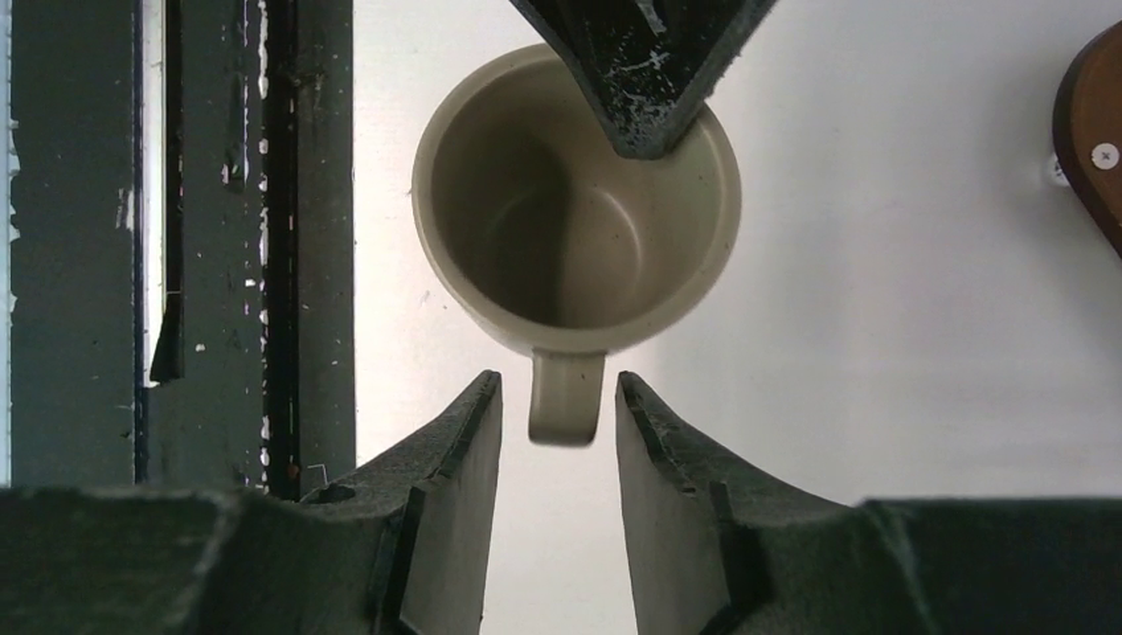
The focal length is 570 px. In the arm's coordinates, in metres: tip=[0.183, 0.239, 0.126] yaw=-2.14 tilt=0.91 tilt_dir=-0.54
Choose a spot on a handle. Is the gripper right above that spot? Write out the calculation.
Handle: pixel (566, 373)
Spot straight below the gripper: (559, 382)
Offset right in the picture ~ 0.003 m
Offset up in the picture ~ 0.005 m
Picture right, in the arm's axes = (cos(yaw), sin(yaw)) = (cos(-2.14), sin(-2.14)) = (-0.539, -0.842)
Picture up, in the arm's axes = (-sin(yaw), cos(yaw)) = (0.842, -0.539)
Move = offset right * picture right + offset up * picture up = 0.003 * (-0.539, -0.842) + 0.005 * (0.842, -0.539) = (0.003, -0.005) m
Goal = tip + move = (0.183, 0.239) + (0.003, -0.005) = (0.186, 0.234) m
Length of the move = sqrt(0.003**2 + (-0.005)**2) = 0.006 m
Lined up (within 0.02 m)? 0.006 < 0.02, so yes
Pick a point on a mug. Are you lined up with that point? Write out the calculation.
Mug: pixel (578, 238)
Spot straight below the gripper: (559, 382)
Offset right in the picture ~ 0.005 m
Offset up in the picture ~ 0.037 m
Picture right, in the arm's axes = (cos(yaw), sin(yaw)) = (cos(-2.14), sin(-2.14)) = (-0.539, -0.842)
Picture up, in the arm's axes = (-sin(yaw), cos(yaw)) = (0.842, -0.539)
Move = offset right * picture right + offset up * picture up = 0.005 * (-0.539, -0.842) + 0.037 * (0.842, -0.539) = (0.028, -0.024) m
Goal = tip + move = (0.183, 0.239) + (0.028, -0.024) = (0.211, 0.215) m
Length of the move = sqrt(0.028**2 + (-0.024)**2) = 0.037 m
Lined up (within 0.02 m)? 0.037 >= 0.02, so no
